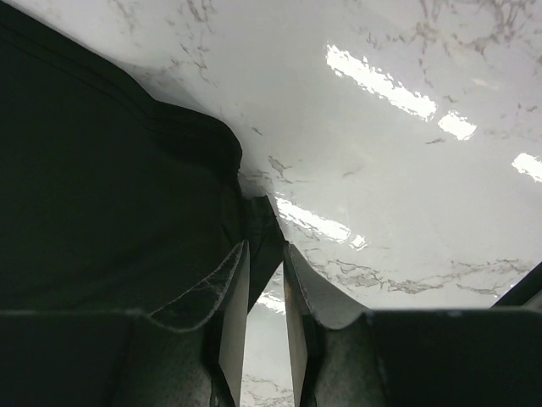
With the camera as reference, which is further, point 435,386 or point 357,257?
point 357,257

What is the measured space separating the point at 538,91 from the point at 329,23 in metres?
0.10

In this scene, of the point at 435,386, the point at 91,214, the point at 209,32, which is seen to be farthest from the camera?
the point at 91,214

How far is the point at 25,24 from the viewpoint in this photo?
15.5 cm

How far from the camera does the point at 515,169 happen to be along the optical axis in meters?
0.17

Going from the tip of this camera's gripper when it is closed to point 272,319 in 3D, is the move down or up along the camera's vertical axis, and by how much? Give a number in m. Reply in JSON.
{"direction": "down", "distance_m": 0.061}

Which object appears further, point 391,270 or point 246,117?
point 391,270

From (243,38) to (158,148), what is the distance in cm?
7.2

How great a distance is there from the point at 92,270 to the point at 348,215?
0.544 feet

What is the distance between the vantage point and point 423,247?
0.20 metres

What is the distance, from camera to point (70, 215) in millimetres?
198

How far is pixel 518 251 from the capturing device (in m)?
0.20

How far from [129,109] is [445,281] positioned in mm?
214

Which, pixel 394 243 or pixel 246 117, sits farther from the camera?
pixel 394 243

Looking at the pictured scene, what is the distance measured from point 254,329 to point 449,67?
0.20 m

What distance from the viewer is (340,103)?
16.5 centimetres

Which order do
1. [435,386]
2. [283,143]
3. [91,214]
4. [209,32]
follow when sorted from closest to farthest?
[435,386] < [209,32] < [283,143] < [91,214]

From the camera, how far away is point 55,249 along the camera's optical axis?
0.21m

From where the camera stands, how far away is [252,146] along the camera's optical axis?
0.18m

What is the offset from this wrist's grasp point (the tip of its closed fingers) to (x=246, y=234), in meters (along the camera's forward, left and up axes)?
(0.046, 0.012, 0.003)

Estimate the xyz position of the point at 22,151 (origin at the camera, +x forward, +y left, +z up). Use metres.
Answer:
(0.183, 0.138, 0.030)

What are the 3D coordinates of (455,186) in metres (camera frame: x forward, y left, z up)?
(0.181, -0.102, 0.010)

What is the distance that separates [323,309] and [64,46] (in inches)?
6.74

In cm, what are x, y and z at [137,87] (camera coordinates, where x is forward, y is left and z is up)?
(16.6, 6.7, 5.9)

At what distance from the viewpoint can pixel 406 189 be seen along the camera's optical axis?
184mm

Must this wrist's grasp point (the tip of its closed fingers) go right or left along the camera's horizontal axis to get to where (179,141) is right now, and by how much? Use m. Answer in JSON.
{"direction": "left", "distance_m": 0.046}

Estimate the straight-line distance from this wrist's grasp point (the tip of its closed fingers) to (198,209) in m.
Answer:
0.06
